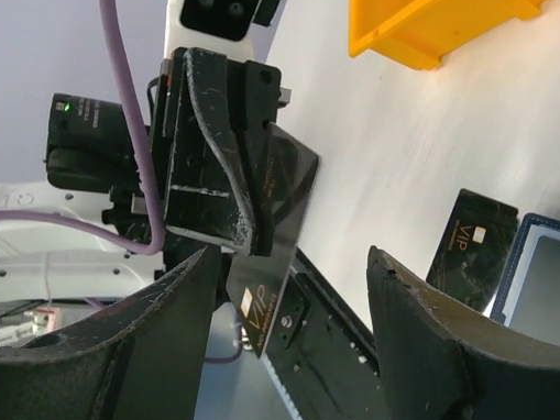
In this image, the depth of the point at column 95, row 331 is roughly 8 cm.
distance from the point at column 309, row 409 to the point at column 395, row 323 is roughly 39 cm
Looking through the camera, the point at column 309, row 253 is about 51 cm away.
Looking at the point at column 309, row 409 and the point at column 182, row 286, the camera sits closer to the point at column 182, row 286.
